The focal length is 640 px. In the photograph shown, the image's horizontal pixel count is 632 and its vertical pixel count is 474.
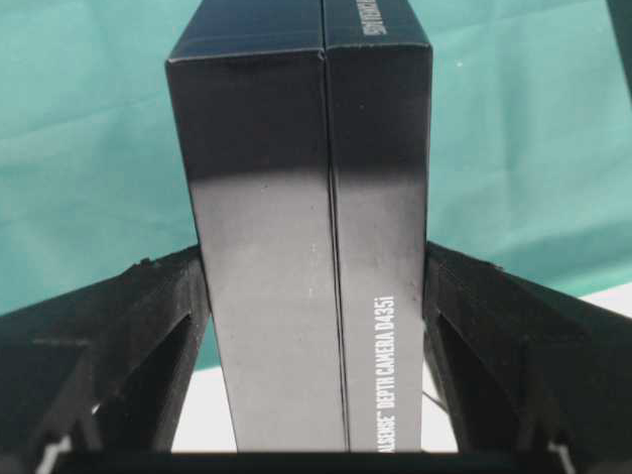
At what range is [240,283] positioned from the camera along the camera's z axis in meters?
0.15

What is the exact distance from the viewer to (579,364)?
0.295ft

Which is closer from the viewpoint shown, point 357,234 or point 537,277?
point 357,234

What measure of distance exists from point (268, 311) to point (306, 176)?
0.123 feet

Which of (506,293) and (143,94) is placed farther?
(143,94)

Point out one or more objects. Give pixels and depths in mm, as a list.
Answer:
- black RealSense box (308, 247): 145 mm

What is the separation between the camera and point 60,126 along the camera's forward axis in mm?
437

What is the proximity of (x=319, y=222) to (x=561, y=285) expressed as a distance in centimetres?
44.9

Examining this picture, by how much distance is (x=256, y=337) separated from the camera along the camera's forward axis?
15.9 cm

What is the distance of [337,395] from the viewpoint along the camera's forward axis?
16.9 centimetres

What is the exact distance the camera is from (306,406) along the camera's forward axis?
0.557 ft

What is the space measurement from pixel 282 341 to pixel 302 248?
28 millimetres

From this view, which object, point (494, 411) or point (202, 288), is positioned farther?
point (202, 288)

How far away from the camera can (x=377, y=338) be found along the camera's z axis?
16.0 cm

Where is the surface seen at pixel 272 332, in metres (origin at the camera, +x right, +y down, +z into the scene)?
(-0.011, 0.023, 0.158)

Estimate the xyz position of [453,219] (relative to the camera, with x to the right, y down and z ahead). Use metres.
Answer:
(0.106, -0.014, 0.500)

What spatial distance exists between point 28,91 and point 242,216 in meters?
0.34

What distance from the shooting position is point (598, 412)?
0.288 ft
